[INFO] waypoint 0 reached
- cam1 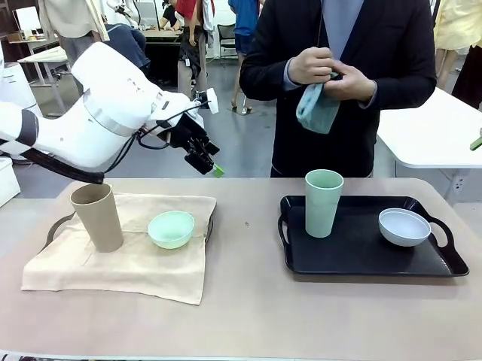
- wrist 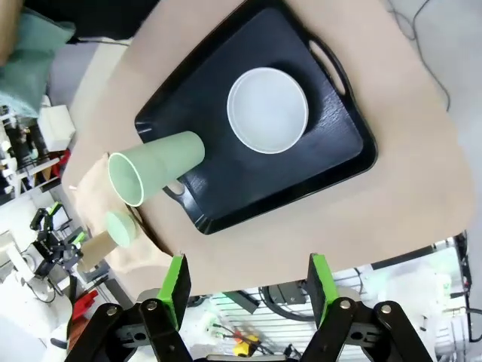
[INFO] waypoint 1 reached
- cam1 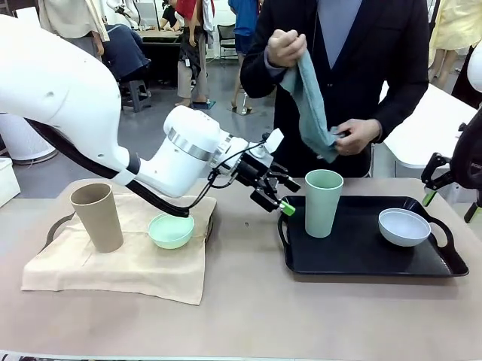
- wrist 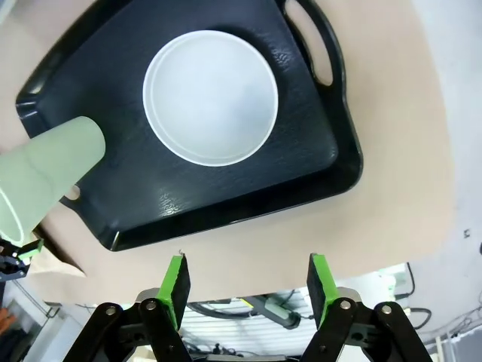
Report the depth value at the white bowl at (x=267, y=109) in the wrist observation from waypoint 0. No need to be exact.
38 centimeters
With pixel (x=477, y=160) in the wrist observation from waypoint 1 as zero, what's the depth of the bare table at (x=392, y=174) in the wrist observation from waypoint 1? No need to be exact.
-76 centimeters
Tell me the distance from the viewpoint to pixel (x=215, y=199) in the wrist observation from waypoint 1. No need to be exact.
32 centimeters
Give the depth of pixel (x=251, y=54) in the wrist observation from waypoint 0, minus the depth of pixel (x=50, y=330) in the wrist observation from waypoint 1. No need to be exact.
-257 centimeters
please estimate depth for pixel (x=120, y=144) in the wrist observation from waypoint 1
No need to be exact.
31 centimeters
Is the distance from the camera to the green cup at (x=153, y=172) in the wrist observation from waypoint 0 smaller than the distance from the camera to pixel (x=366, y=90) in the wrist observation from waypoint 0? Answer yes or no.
no
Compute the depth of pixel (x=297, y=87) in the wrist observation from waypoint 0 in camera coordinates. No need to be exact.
31 centimeters
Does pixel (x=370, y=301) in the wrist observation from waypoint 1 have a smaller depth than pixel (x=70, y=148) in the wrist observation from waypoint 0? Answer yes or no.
yes
